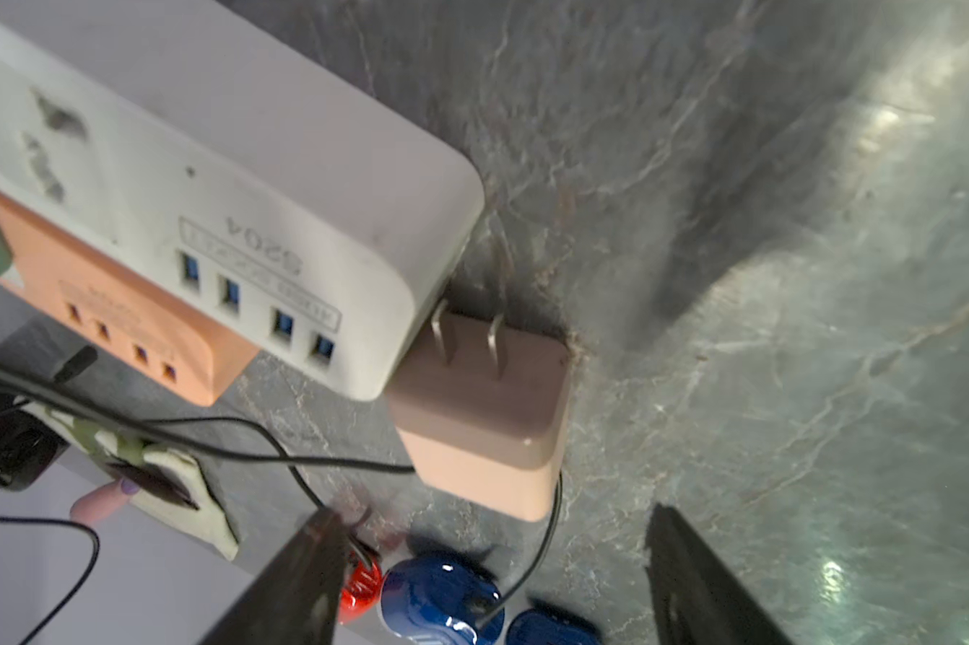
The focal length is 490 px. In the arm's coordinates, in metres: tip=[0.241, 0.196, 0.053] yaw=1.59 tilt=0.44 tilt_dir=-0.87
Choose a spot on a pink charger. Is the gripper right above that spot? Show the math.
Pink charger: pixel (486, 418)
Where the gripper would land: (522, 452)
Error right in the image ≈ -0.009 m
Error up in the image ≈ 0.004 m
Image right, in the arm's axes = (cos(yaw), sin(yaw)) = (cos(1.59), sin(1.59)) = (-0.019, 1.000)
Image up, in the arm's axes = (-sin(yaw), cos(yaw)) = (-1.000, -0.019)
Move = error right × image right + error up × image up = -0.009 × (-0.019, 1.000) + 0.004 × (-1.000, -0.019) = (-0.004, -0.009) m
Target = tip + move = (0.241, 0.196) + (-0.004, -0.009) = (0.237, 0.187) m
Length of the move = √((-0.004)² + (-0.009)²) = 0.010 m
Lined up (within 0.02 m)? 0.010 < 0.02, so yes
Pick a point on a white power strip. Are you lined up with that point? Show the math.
White power strip: pixel (215, 193)
Where the gripper would land: (522, 452)
Error right in the image ≈ -0.054 m
Error up in the image ≈ 0.055 m
Image right, in the arm's axes = (cos(yaw), sin(yaw)) = (cos(1.59), sin(1.59)) = (-0.019, 1.000)
Image up, in the arm's axes = (-sin(yaw), cos(yaw)) = (-1.000, -0.019)
Move = error right × image right + error up × image up = -0.054 × (-0.019, 1.000) + 0.055 × (-1.000, -0.019) = (-0.054, -0.055) m
Target = tip + move = (0.241, 0.196) + (-0.054, -0.055) = (0.187, 0.141) m
Length of the move = √((-0.054)² + (-0.055)²) = 0.077 m
Lined up (within 0.02 m)? 0.077 ≥ 0.02, so no
